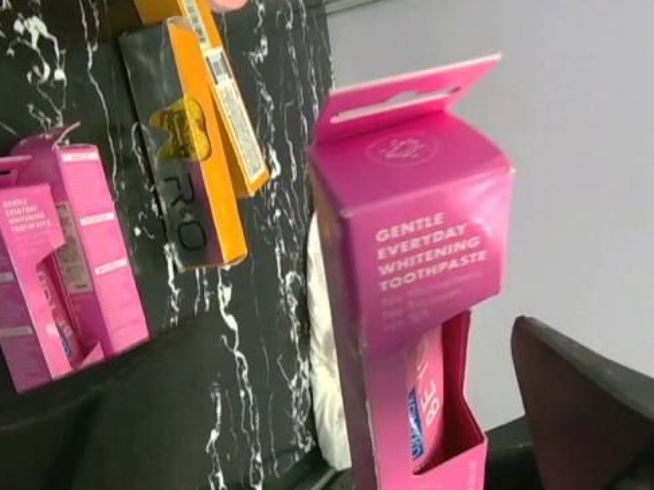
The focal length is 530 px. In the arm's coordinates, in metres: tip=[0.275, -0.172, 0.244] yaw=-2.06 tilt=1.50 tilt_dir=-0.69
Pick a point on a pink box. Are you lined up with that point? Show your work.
Pink box: pixel (412, 188)
Going straight down, the gripper lands at: (367, 325)
Error right in the picture ~ -0.052 m (measured in the arm's xy plane; from this camera angle, the point appears right of the landing spot)
Error up in the picture ~ 0.005 m
Picture right, in the arm's axes = (cos(yaw), sin(yaw)) = (cos(-2.06), sin(-2.06)) = (-0.470, -0.883)
Picture up, in the arm's axes = (-sin(yaw), cos(yaw)) = (0.883, -0.470)
Move = error right * picture right + error up * picture up = -0.052 * (-0.470, -0.883) + 0.005 * (0.883, -0.470) = (0.029, 0.044) m
Target = tip + move = (0.275, -0.172) + (0.029, 0.044) = (0.304, -0.128) m
Length of the move = sqrt(0.029**2 + 0.044**2) = 0.053 m
Lined up (within 0.02 m)? 0.053 >= 0.02, so no
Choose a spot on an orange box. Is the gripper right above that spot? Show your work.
Orange box: pixel (167, 71)
Going straight down, the gripper lands at: (367, 325)
Error right in the picture ~ 0.082 m (measured in the arm's xy plane; from this camera angle, the point appears left of the landing spot)
Error up in the picture ~ 0.255 m
Picture right, in the arm's axes = (cos(yaw), sin(yaw)) = (cos(-2.06), sin(-2.06)) = (-0.470, -0.883)
Picture up, in the arm's axes = (-sin(yaw), cos(yaw)) = (0.883, -0.470)
Move = error right * picture right + error up * picture up = 0.082 * (-0.470, -0.883) + 0.255 * (0.883, -0.470) = (0.187, -0.192) m
Target = tip + move = (0.275, -0.172) + (0.187, -0.192) = (0.462, -0.364) m
Length of the move = sqrt(0.187**2 + (-0.192)**2) = 0.268 m
Lined up (within 0.02 m)? 0.268 >= 0.02, so no
